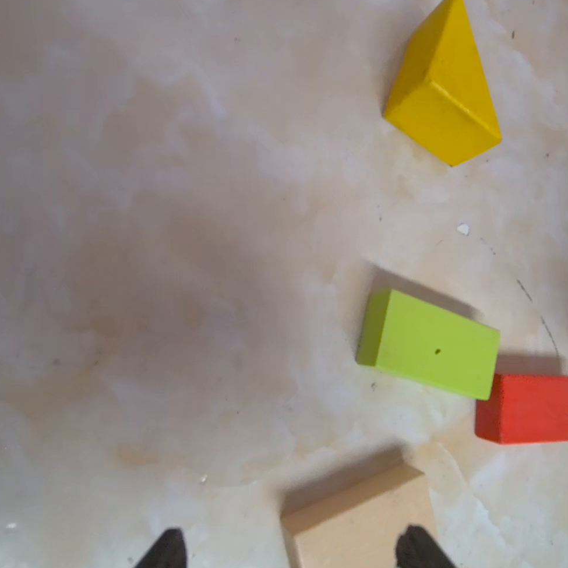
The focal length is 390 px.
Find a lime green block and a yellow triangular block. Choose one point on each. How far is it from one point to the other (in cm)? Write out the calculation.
Lime green block: pixel (419, 342), depth ≈ 15.7 cm
Yellow triangular block: pixel (438, 105), depth ≈ 15.2 cm
Gap across the image ≈ 8.6 cm
Depth gap = 15.7 − 15.2 = 0.5 cm
Distance = √(gap across the image² + depth gap²) = √(8.6² + 0.5²) = 8.6 cm
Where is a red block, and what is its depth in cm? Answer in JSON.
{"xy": [536, 408], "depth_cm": 18.0}
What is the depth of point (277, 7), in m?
0.15
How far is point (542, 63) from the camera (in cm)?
20.7
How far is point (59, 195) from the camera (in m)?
0.12
